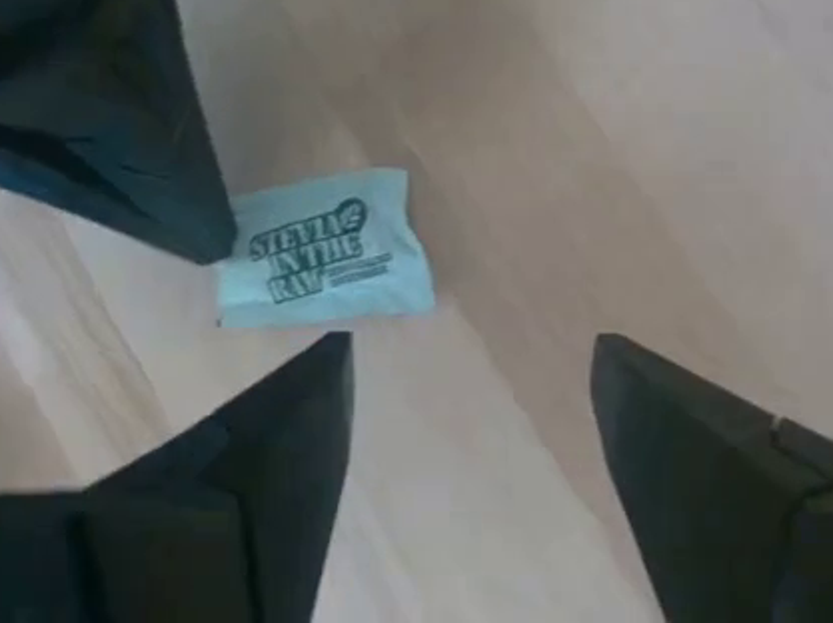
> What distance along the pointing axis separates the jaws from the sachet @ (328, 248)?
Approximately 4.7 cm.
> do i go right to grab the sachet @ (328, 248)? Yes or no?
no
